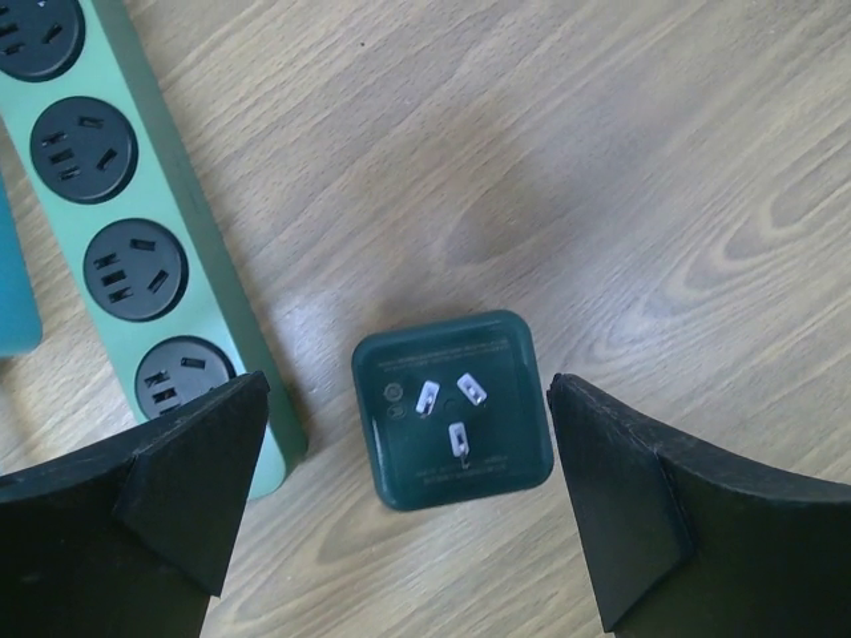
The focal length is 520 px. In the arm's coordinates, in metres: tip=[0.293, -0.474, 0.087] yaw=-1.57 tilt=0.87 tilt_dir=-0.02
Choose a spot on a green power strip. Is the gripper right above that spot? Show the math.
Green power strip: at (111, 72)
Going straight down, the gripper lands at: (409, 379)
Offset right in the picture ≈ -0.103 m
Offset up in the picture ≈ 0.104 m
Picture right, in the arm's axes = (cos(yaw), sin(yaw)) = (cos(-1.57), sin(-1.57)) = (0.001, -1.000)
Picture up, in the arm's axes = (-sin(yaw), cos(yaw)) = (1.000, 0.001)
Move = offset right × picture right + offset up × picture up = -0.103 × (0.001, -1.000) + 0.104 × (1.000, 0.001) = (0.104, 0.103) m
Target = tip + move = (0.293, -0.474) + (0.104, 0.103) = (0.397, -0.371) m
Length of the move = √(0.104² + 0.103²) = 0.146 m
Lined up (within 0.02 m)? 0.146 ≥ 0.02, so no
